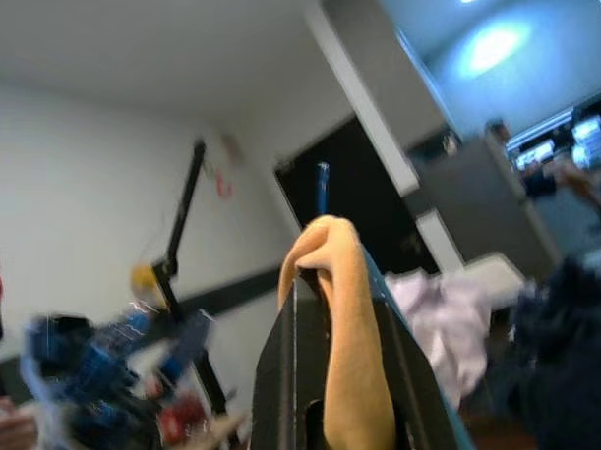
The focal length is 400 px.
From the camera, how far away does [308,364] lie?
6.9 centimetres

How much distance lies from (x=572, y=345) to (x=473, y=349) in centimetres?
20.1

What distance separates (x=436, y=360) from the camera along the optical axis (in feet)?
2.436

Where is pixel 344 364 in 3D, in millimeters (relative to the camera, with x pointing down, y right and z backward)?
(22, 7, -64)

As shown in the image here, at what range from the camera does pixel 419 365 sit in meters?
0.071

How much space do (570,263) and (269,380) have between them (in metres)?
0.812

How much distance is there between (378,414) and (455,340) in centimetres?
80.4

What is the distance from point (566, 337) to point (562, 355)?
0.091 feet

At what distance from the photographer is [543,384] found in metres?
0.574

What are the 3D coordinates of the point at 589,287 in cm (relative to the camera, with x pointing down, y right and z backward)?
(10.9, 50.5, -69.8)

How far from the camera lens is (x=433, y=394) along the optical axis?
6.7 cm

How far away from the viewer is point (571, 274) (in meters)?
0.706

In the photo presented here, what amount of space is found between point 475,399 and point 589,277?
29.3 cm

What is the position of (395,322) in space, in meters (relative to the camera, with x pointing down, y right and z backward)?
(0.019, 0.018, -0.078)

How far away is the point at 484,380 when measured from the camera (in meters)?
0.713

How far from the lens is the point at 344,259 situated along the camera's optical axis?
0.079m

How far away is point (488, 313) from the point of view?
2.762 feet
